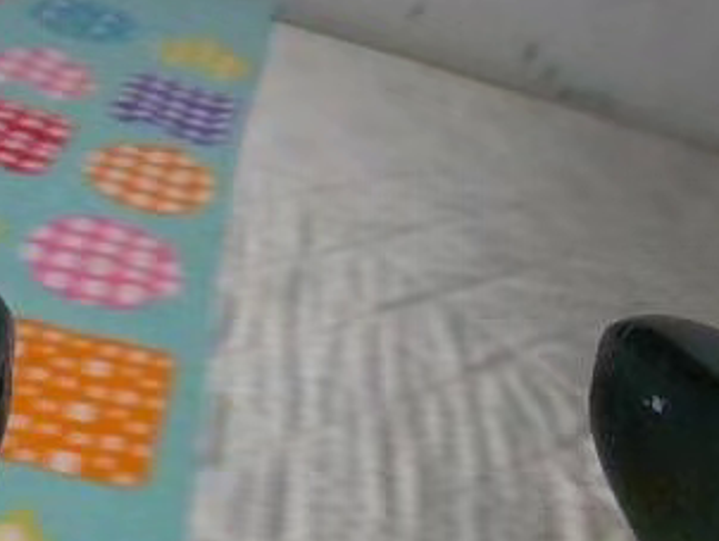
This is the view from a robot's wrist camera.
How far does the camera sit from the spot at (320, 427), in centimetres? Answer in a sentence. The spot at (320, 427) is at a depth of 69.3 centimetres.
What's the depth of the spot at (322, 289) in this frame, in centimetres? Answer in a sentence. The distance between the lens and the spot at (322, 289) is 84.8 centimetres.
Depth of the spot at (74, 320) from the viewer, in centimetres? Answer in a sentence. The camera sees the spot at (74, 320) at a depth of 69.5 centimetres.
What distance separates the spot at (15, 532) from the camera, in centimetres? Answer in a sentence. In this image, the depth of the spot at (15, 532) is roughly 52.7 centimetres.
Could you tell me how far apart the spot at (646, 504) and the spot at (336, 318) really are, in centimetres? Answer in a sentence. The 3D distance between the spot at (646, 504) and the spot at (336, 318) comes to 72.2 centimetres.
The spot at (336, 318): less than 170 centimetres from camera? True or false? True
